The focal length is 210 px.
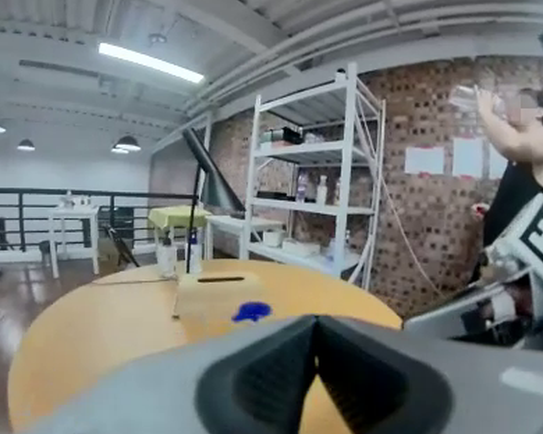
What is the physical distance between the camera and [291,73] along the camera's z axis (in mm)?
2157

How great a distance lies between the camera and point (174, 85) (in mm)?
2891

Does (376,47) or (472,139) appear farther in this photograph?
(376,47)

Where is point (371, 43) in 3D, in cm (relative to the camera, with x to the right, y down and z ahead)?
(90.8, -171.7, 153.1)

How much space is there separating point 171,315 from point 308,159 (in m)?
1.68

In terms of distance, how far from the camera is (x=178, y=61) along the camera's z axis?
2.52 metres

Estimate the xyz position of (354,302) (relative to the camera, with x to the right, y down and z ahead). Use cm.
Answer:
(25.6, 27.6, 60.2)

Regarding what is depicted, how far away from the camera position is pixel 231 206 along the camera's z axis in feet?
2.08

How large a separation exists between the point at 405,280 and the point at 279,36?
104.49 inches

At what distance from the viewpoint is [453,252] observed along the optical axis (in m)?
1.12

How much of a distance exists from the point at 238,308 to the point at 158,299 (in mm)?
242

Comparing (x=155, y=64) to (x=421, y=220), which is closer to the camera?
(x=421, y=220)

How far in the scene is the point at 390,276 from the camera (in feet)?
4.82

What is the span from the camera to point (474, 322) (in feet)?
0.37

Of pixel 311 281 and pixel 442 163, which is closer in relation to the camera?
pixel 311 281

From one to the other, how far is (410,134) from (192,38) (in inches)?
104.24

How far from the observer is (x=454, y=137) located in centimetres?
108.6
